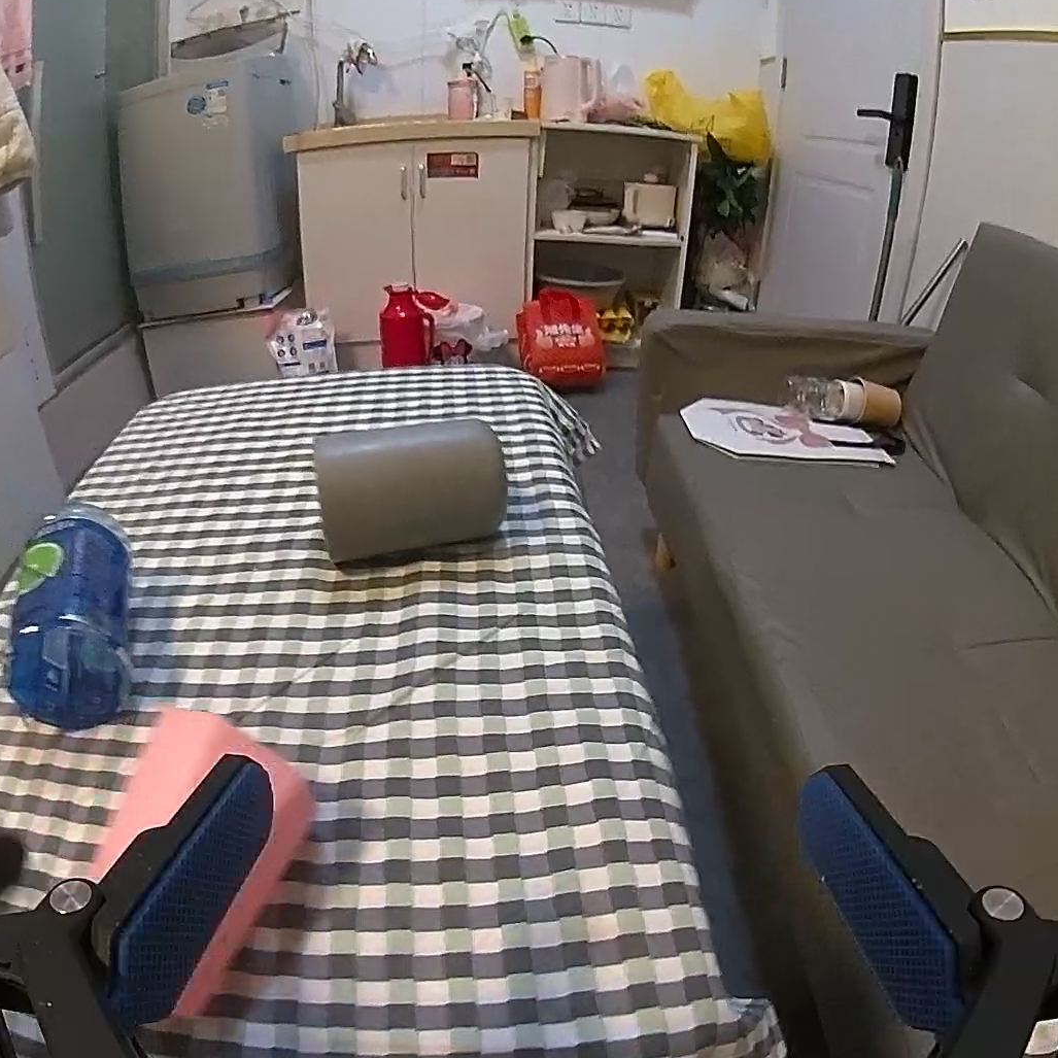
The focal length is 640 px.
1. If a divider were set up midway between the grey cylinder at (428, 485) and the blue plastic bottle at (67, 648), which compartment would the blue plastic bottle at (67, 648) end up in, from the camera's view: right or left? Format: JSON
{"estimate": "left"}
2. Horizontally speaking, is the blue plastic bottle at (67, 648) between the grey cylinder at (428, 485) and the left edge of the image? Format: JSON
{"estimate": "yes"}
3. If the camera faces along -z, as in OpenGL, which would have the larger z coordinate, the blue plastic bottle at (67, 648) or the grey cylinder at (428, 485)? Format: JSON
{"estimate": "the blue plastic bottle"}
